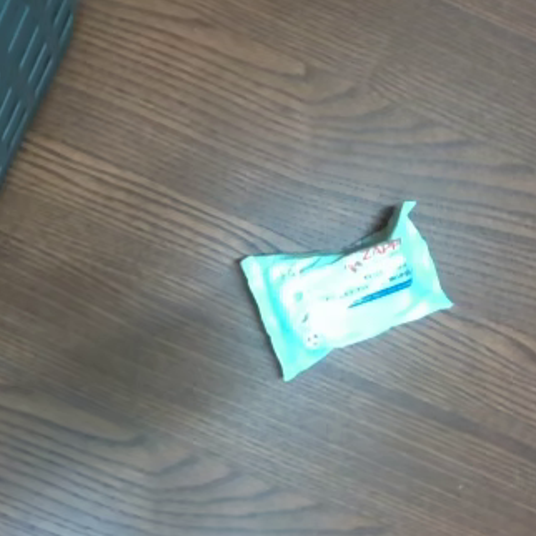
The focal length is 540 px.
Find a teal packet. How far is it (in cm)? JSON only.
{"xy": [347, 287], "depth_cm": 35.0}
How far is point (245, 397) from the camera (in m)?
0.37
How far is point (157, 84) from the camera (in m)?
0.38
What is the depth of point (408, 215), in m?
0.39
